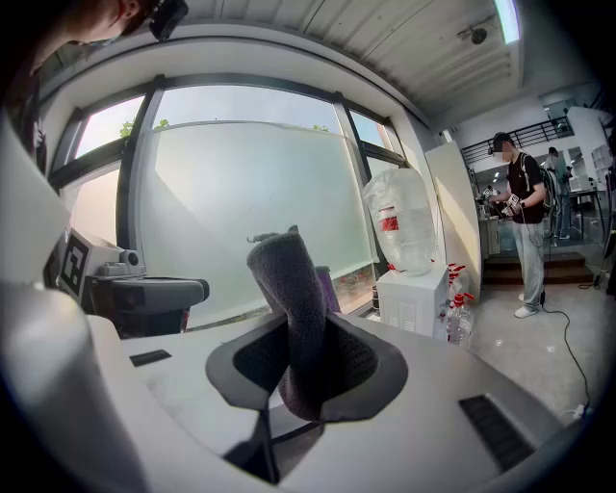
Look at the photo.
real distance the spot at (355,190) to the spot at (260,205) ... 854 mm
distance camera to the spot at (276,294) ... 90 mm
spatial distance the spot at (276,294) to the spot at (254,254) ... 31 mm
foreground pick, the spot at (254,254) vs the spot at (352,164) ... The spot at (254,254)
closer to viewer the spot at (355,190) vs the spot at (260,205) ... The spot at (260,205)
